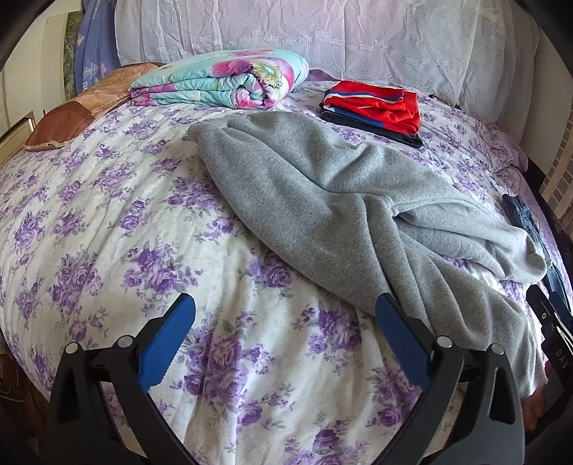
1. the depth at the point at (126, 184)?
The point at (126, 184) sits about 222mm away.
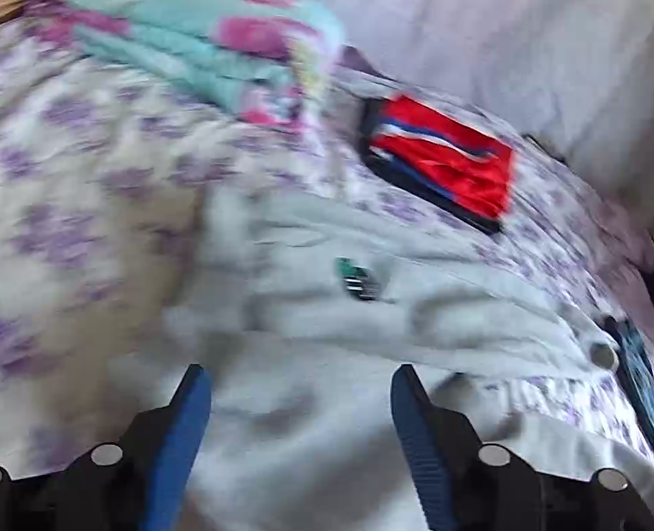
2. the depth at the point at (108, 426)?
The point at (108, 426) sits about 183mm away.
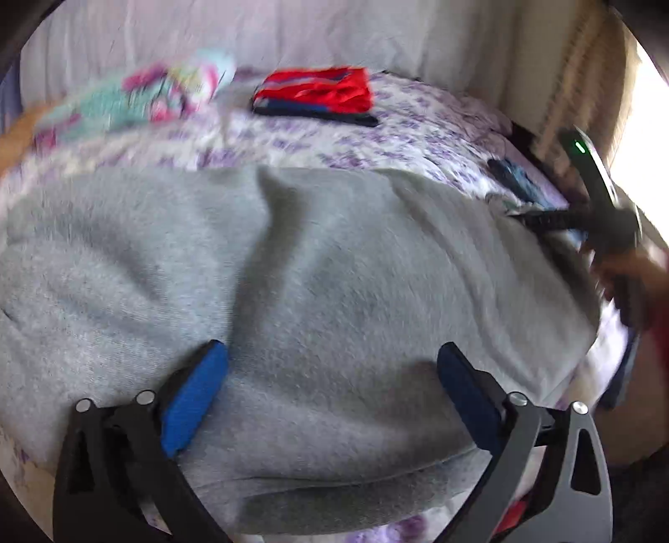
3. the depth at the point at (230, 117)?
The point at (230, 117) sits about 371mm away.
